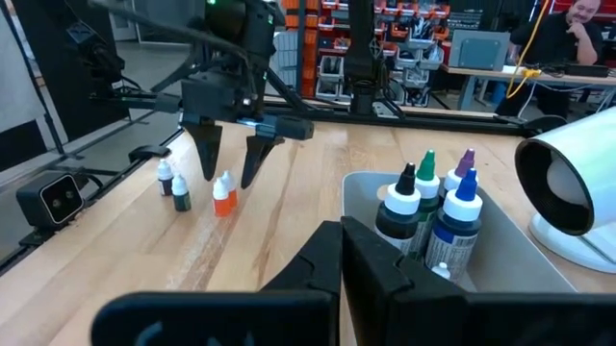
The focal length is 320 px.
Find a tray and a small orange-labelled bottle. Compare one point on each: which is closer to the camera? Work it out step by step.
Tray: at (510, 268), depth ≈ 25.2 cm
Small orange-labelled bottle: at (223, 210), depth ≈ 37.2 cm
Compare the depths: 25.2 < 37.2
Answer: tray
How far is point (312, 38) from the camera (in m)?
2.269
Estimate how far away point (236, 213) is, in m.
0.382
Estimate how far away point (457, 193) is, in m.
0.251
